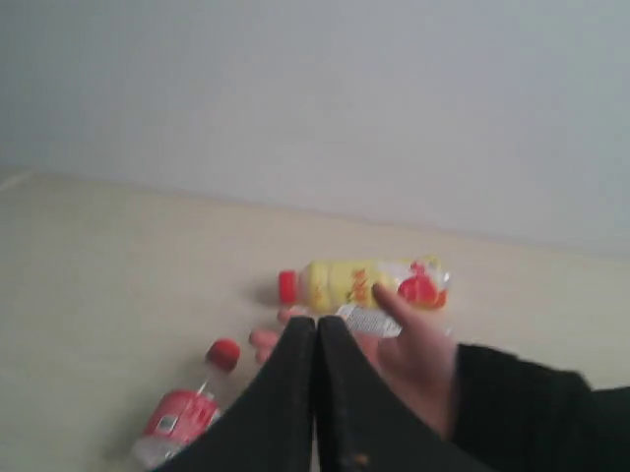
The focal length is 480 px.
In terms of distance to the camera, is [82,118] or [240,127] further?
[82,118]

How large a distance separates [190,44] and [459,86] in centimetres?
40.5

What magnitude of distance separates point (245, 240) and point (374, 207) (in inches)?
8.26

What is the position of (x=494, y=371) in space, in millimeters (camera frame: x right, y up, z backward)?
(121, -102, -325)

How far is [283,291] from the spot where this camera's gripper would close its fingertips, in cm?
46.2

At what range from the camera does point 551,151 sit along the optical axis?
2.068 ft

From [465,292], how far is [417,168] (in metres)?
0.196

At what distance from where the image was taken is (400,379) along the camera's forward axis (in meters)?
0.360

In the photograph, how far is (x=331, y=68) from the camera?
683mm

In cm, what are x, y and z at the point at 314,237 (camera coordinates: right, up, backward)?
(0.2, -3.1, -75.0)

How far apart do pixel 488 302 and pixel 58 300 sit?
0.549 m

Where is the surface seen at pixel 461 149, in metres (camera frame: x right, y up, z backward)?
(0.204, 0.093, -0.672)

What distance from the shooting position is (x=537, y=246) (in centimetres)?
70.1

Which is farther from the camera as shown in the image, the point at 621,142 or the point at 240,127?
the point at 240,127

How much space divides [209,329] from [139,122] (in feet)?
1.485

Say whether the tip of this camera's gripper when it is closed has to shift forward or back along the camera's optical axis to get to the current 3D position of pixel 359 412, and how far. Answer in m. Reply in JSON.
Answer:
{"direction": "back", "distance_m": 0.045}

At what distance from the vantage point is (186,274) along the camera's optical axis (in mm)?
678

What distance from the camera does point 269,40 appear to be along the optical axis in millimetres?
697

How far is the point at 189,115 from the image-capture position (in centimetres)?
81.5

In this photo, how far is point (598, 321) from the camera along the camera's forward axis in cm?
56.0

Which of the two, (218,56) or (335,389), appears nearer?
(335,389)

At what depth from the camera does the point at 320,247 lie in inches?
28.61

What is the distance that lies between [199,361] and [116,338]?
0.112 metres

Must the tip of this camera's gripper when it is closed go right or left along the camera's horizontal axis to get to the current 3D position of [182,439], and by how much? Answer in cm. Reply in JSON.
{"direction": "left", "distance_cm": 10.2}

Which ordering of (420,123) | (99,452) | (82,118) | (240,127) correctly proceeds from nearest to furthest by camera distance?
1. (99,452)
2. (420,123)
3. (240,127)
4. (82,118)

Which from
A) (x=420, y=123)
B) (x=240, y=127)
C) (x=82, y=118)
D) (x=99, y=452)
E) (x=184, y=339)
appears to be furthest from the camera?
(x=82, y=118)

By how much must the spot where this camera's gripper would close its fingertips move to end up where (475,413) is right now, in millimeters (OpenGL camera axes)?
(105, -94, -194)
